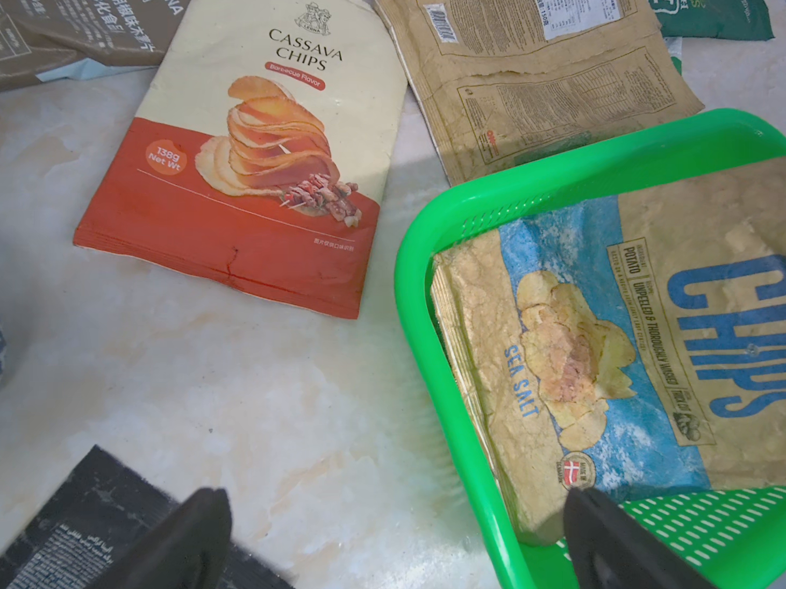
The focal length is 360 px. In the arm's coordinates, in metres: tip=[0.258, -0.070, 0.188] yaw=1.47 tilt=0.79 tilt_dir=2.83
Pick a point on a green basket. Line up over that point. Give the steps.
Green basket: pixel (744, 533)
Going straight down, the gripper lands at: (335, 441)
Error right in the picture ≈ 0.242 m
Error up in the picture ≈ -0.048 m
Picture right, in the arm's axes = (cos(yaw), sin(yaw)) = (cos(1.47), sin(1.47)) = (0.101, 0.995)
Picture up, in the arm's axes = (-sin(yaw), cos(yaw)) = (-0.995, 0.101)
Move = error right × picture right + error up × picture up = 0.242 × (0.101, 0.995) + (-0.048) × (-0.995, 0.101) = (0.072, 0.236) m
Goal = tip + move = (0.258, -0.070) + (0.072, 0.236) = (0.330, 0.166) m
Length of the move = √(0.072² + 0.236²) = 0.247 m
Lined up already (within 0.02 m)? 0.247 ≥ 0.02, so no
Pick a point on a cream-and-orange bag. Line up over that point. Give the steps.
Cream-and-orange bag: pixel (239, 195)
Going straight down, the gripper lands at: (335, 441)
Error right in the picture ≈ -0.079 m
Error up in the picture ≈ 0.163 m
Picture right, in the arm's axes = (cos(yaw), sin(yaw)) = (cos(1.47), sin(1.47)) = (0.101, 0.995)
Picture up, in the arm's axes = (-sin(yaw), cos(yaw)) = (-0.995, 0.101)
Move = error right × picture right + error up × picture up = -0.079 × (0.101, 0.995) + 0.163 × (-0.995, 0.101) = (-0.170, -0.062) m
Goal = tip + move = (0.258, -0.070) + (-0.170, -0.062) = (0.088, -0.132) m
Length of the move = √((-0.170)² + (-0.062)²) = 0.181 m
Lined up already (within 0.02 m)? 0.181 ≥ 0.02, so no
